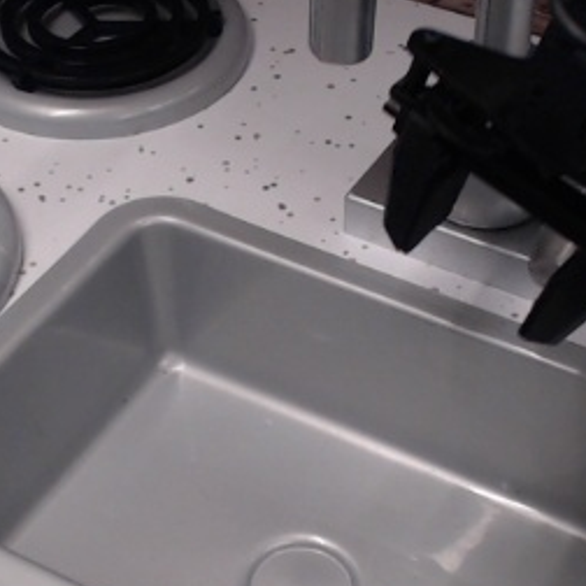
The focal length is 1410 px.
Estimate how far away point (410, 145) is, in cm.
41.6
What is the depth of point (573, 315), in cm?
41.4
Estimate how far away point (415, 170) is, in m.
0.421
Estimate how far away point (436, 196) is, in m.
0.436
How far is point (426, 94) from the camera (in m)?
0.421
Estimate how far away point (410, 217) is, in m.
0.434
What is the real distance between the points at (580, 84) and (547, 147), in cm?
2.3
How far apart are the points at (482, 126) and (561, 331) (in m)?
0.065
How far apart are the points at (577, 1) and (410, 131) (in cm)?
7.1
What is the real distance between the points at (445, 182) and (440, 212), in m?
0.023
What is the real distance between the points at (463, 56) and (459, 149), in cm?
2.8
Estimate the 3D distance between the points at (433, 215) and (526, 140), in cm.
6.4
